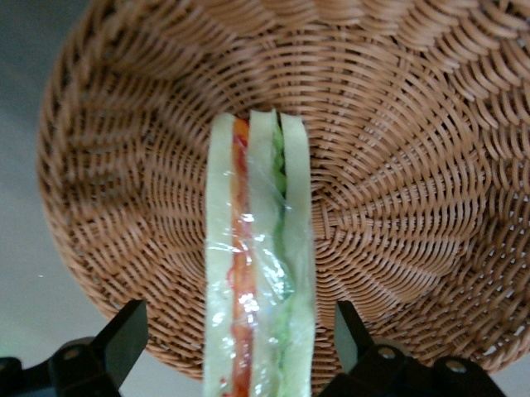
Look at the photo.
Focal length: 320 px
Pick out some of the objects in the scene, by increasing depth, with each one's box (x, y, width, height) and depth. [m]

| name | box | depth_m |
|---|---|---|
| wrapped sandwich | [204, 111, 112, 286] | 0.137 |
| brown wicker basket | [38, 0, 492, 389] | 0.168 |

